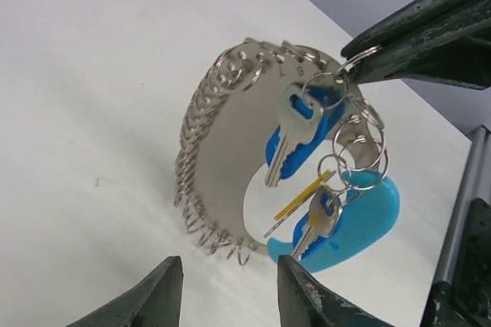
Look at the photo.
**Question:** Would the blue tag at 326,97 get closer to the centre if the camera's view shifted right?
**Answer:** yes

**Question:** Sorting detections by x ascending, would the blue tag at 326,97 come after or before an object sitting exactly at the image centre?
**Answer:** after

